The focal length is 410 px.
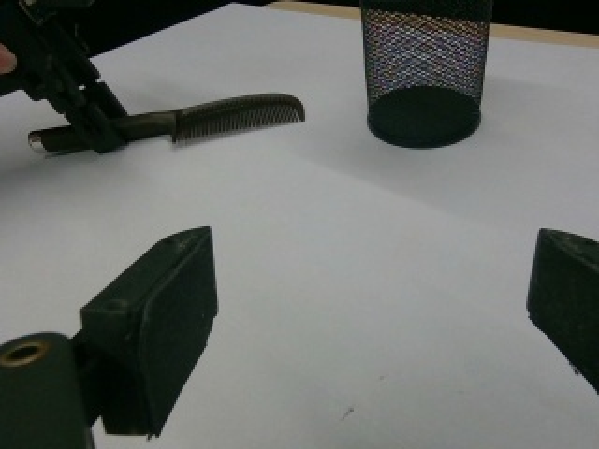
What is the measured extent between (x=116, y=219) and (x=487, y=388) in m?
0.234

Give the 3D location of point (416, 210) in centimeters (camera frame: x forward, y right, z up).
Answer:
(23.0, 6.8, 0.8)

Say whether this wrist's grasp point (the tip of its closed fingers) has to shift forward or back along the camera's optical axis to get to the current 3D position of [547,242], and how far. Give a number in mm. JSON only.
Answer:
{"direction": "back", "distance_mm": 27}

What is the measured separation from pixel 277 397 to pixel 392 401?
0.046 meters

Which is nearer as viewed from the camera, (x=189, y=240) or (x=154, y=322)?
(x=154, y=322)

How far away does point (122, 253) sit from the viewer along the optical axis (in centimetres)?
24.7

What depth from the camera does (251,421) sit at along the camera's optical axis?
6.32 inches

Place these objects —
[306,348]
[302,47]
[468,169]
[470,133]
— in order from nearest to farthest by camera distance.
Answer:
[306,348], [468,169], [470,133], [302,47]

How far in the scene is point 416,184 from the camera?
246 millimetres

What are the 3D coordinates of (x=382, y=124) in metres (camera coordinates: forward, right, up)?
(0.280, 0.059, 0.070)

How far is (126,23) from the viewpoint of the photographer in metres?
1.288

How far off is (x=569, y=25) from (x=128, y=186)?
1945mm

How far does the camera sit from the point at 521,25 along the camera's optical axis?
1.557m

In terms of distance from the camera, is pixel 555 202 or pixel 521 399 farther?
pixel 555 202

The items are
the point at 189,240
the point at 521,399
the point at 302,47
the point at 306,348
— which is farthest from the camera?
the point at 302,47

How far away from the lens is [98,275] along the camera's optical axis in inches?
9.31

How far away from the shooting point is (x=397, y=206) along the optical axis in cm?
23.4

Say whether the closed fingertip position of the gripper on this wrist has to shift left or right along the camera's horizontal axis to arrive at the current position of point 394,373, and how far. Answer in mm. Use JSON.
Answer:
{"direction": "right", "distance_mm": 20}

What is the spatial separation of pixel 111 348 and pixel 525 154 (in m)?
0.261

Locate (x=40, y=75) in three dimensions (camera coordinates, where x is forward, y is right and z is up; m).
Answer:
(0.296, -0.178, 0.103)

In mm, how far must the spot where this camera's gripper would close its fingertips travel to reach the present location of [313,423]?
84

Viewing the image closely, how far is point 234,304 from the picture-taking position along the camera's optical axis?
205mm

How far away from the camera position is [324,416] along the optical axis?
0.156m

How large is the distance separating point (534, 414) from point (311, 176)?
18.2 centimetres

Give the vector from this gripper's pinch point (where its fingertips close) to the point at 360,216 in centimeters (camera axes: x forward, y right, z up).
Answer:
(12.4, 1.7, 1.1)

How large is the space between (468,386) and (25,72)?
1.088 ft

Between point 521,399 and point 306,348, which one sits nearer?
point 521,399
